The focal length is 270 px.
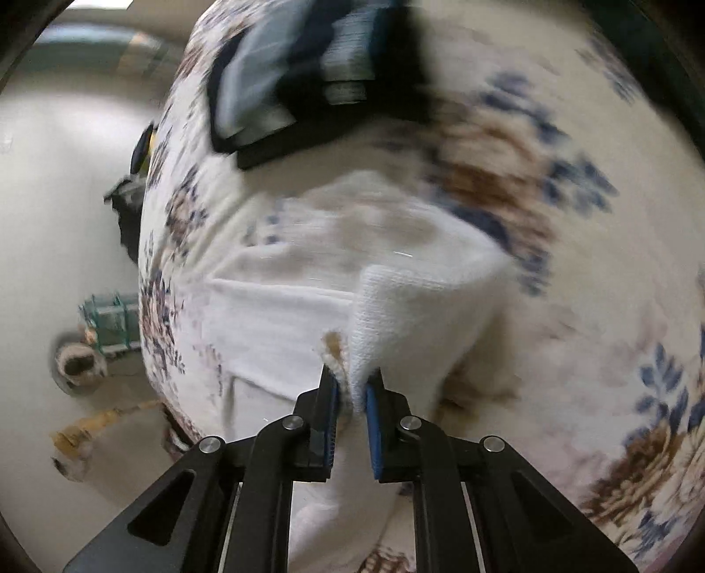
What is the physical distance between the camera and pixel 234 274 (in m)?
0.43

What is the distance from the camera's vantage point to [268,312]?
1.200 ft

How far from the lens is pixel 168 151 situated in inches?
25.58

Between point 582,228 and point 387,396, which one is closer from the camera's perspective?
point 387,396

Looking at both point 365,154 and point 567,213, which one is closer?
point 567,213

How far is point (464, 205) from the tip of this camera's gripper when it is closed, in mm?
205

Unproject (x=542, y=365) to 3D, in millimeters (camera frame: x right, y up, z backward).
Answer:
(184, -64, -215)

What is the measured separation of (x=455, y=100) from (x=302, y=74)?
0.538 ft

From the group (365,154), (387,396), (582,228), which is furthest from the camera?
(365,154)

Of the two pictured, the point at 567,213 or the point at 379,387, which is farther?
the point at 567,213

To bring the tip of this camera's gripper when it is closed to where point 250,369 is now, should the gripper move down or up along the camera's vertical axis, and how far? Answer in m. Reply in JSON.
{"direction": "down", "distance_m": 0.075}

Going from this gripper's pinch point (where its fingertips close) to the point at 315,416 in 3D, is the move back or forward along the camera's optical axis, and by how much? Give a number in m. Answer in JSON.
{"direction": "back", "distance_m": 0.046}

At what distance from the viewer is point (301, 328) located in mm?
333

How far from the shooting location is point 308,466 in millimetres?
66

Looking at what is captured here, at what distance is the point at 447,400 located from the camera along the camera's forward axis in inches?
10.60

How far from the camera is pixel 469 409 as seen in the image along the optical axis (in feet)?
0.84

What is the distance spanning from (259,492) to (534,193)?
11.34 inches

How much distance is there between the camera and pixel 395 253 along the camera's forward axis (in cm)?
28.4

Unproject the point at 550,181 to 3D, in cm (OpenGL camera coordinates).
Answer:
(18.6, 11.3, -19.1)

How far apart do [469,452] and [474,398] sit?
0.21 metres

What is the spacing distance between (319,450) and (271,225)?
366 millimetres

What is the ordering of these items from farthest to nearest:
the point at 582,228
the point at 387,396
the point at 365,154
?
the point at 365,154 → the point at 582,228 → the point at 387,396

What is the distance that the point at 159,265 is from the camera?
683mm

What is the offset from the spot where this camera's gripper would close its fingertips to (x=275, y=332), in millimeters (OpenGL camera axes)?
(-112, -9, -233)

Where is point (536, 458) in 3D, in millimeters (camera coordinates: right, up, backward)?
(199, -174, -210)

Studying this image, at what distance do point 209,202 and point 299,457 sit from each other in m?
0.57

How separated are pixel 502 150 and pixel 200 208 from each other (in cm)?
57.7
